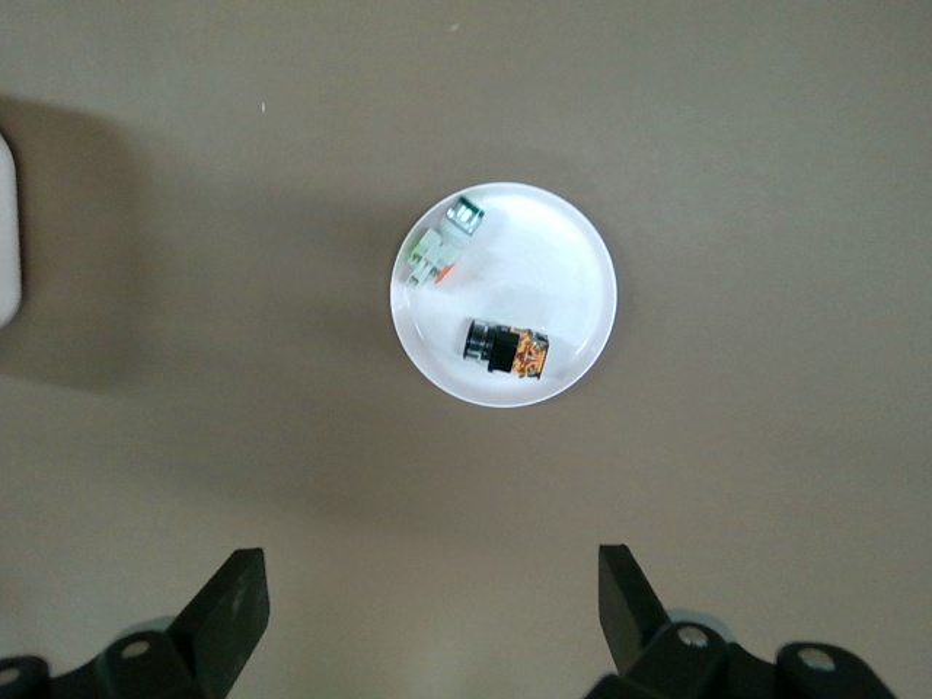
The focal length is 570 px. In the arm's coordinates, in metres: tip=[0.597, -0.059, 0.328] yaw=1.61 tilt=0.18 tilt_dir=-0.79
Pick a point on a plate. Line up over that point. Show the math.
Plate: pixel (535, 270)
Going straight down, the gripper lands at: (503, 336)
Error right in the picture ≈ 0.024 m
Error up in the picture ≈ 0.052 m
Picture right, in the arm's axes = (cos(yaw), sin(yaw)) = (cos(1.61), sin(1.61)) = (-0.039, 0.999)
Picture up, in the arm's axes = (-sin(yaw), cos(yaw)) = (-0.999, -0.039)
Move = error right · picture right + error up · picture up = 0.024 · (-0.039, 0.999) + 0.052 · (-0.999, -0.039) = (-0.053, 0.022) m
New position = tip + move = (0.597, -0.059) + (-0.053, 0.022) = (0.544, -0.037) m
Distance to move = √((-0.053)² + 0.022²) = 0.057 m
Already lined up (within 0.02 m)? 0.057 ≥ 0.02, so no
